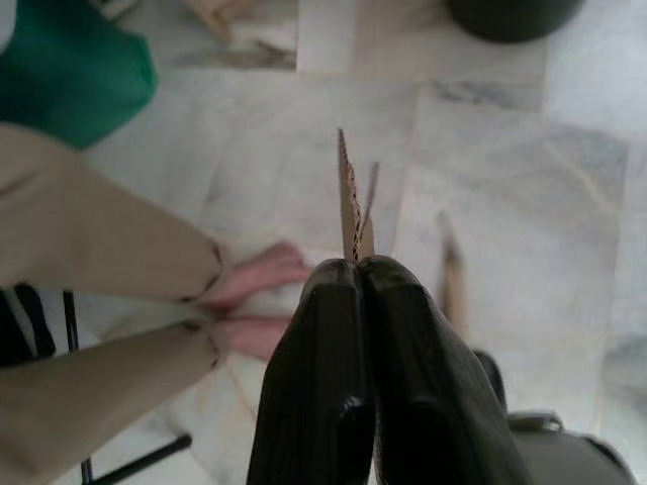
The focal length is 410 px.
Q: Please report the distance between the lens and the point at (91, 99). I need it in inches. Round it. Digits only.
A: 31
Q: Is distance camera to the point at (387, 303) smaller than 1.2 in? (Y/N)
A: N.
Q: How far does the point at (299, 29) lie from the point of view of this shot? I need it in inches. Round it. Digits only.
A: 31
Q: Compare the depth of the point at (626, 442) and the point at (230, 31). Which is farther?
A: point at (230, 31)
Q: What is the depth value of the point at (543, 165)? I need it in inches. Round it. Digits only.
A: 25
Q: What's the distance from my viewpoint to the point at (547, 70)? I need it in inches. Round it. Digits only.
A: 26
